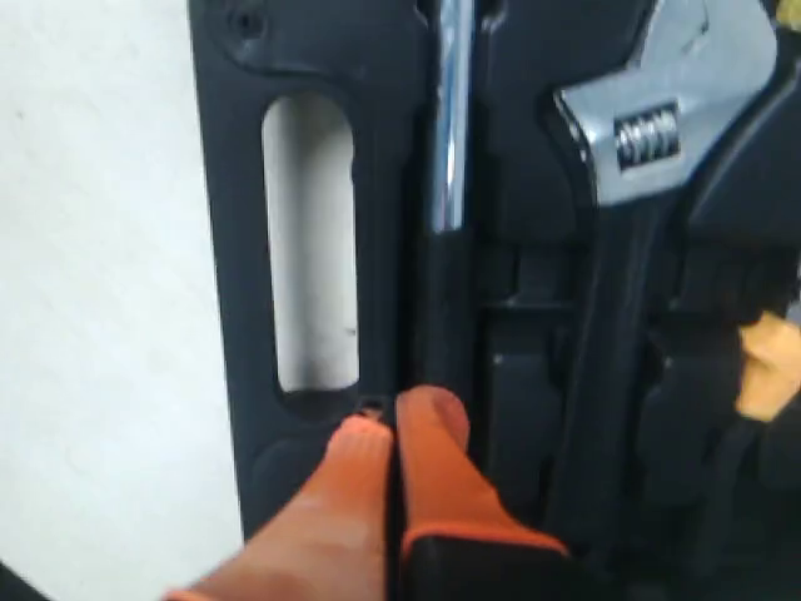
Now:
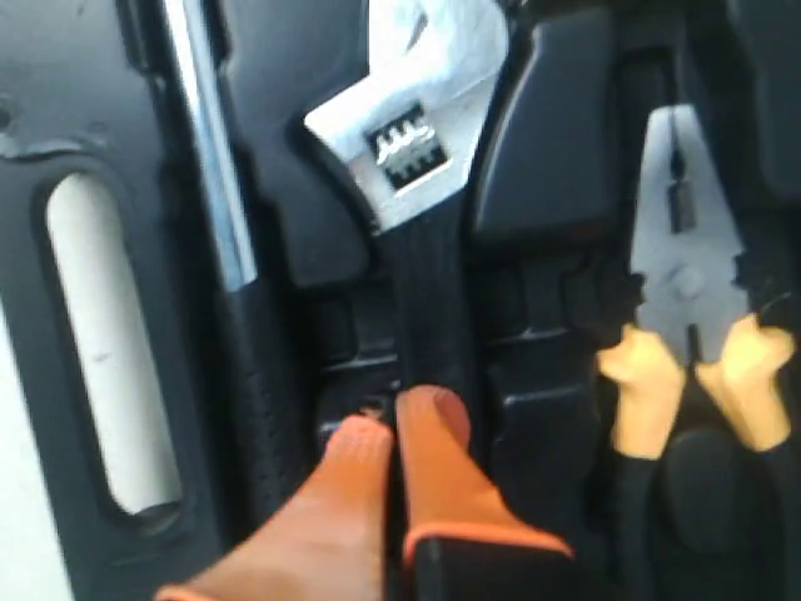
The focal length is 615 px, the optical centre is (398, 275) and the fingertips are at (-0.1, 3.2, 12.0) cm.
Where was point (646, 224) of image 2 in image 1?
out of view
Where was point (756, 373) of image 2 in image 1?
out of view
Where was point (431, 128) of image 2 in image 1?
[676, 125]
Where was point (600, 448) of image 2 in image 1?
[728, 409]
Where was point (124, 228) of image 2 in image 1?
[355, 155]
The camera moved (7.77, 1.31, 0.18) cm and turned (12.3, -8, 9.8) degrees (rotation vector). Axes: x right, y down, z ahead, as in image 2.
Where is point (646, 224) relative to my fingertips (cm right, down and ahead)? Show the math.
Same point in image 1: out of view, so can't triangulate
Depth by eye: about 14.5 cm
Right of the camera = (x - centre x) * depth / focal length = (646 - 398) * 14.5 / 615 = 5.8 cm
Down from the camera = (y - centre y) * depth / focal length = (224 - 275) * 14.5 / 615 = -1.2 cm
From the fingertips = (right, down, depth) - fingertips = (5.8, -1.2, 14.5) - (-0.1, 3.2, 12.0) = (5.9, -4.4, 2.5) cm
Between the fingers? no
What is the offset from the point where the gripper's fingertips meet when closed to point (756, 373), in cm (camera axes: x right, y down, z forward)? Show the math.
Same point in image 1: out of view, so can't triangulate
Depth by eye: about 14.1 cm
Right of the camera = (x - centre x) * depth / focal length = (756 - 398) * 14.1 / 615 = 8.2 cm
Down from the camera = (y - centre y) * depth / focal length = (373 - 275) * 14.1 / 615 = 2.2 cm
From the fingertips = (right, down, depth) - fingertips = (8.2, 2.2, 14.1) - (-0.1, 3.2, 12.0) = (8.3, -1.0, 2.1) cm
Between the fingers? no
